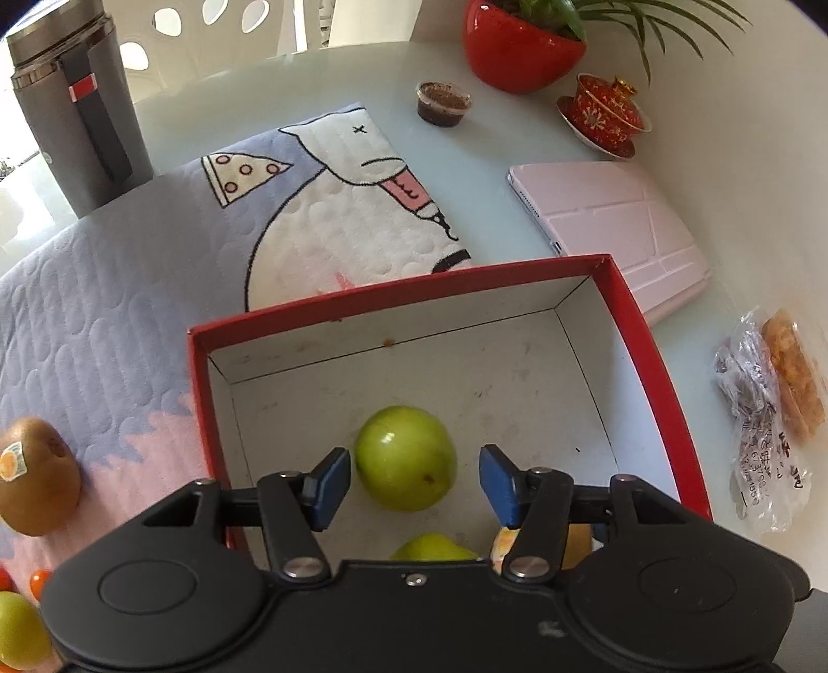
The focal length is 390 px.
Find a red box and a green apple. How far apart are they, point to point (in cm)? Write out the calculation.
Red box: pixel (646, 331), depth ≈ 18.4 cm
Green apple: pixel (407, 457), depth ≈ 15.8 cm
Difference across the image ≈ 14.3 cm
Depth difference = 18.4 - 15.8 = 2.6 cm
Total distance = √(difference across the image² + depth difference²) = √(14.3² + 2.6²) = 14.5 cm
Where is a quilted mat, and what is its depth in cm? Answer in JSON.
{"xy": [104, 289], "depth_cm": 17.8}
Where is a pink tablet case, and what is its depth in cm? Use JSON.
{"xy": [626, 228], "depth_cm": 33.2}
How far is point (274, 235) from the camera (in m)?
0.218
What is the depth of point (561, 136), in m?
0.383
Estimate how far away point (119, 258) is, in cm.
18.5
